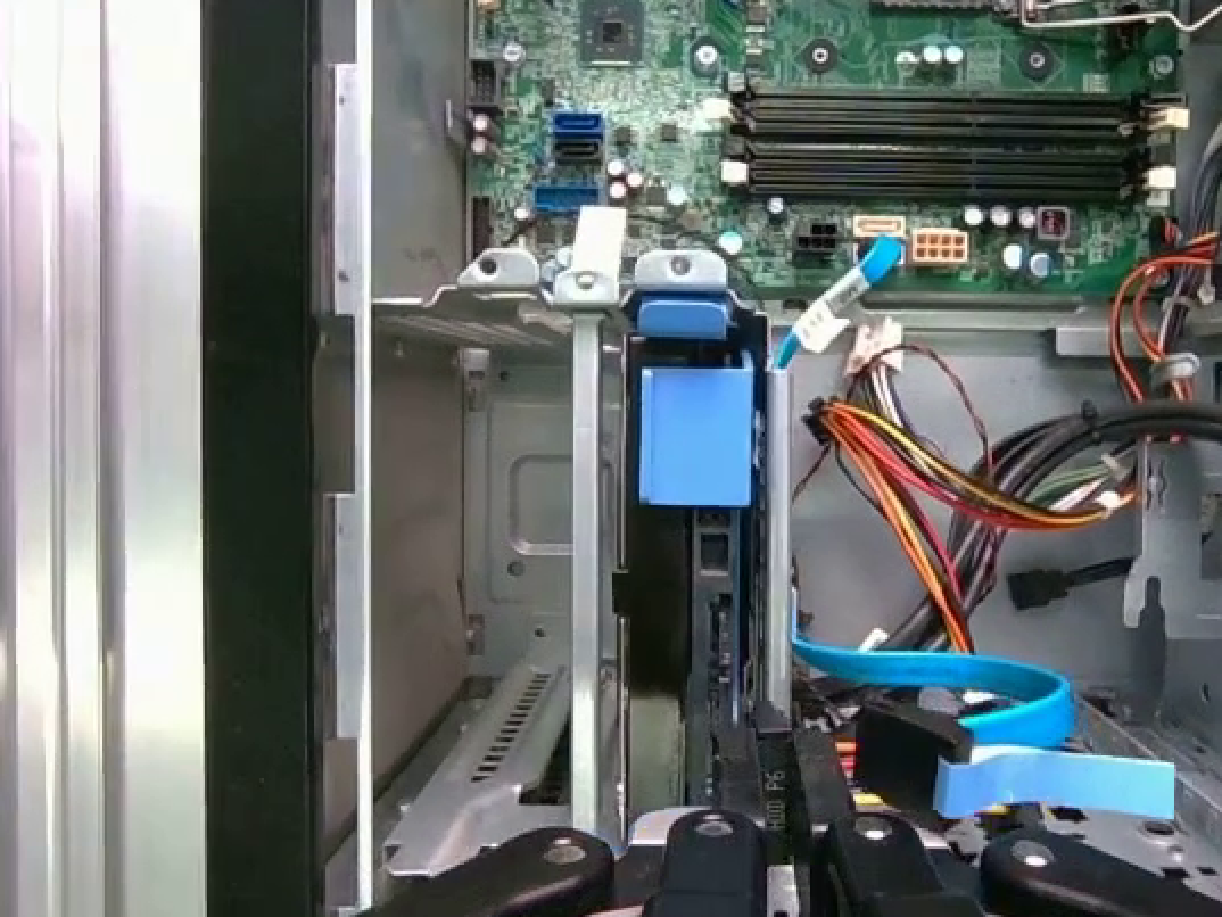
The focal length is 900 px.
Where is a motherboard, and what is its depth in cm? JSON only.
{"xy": [772, 58], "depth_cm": 31.2}
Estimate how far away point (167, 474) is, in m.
0.331
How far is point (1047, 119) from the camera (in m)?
0.308
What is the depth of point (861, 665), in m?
0.220
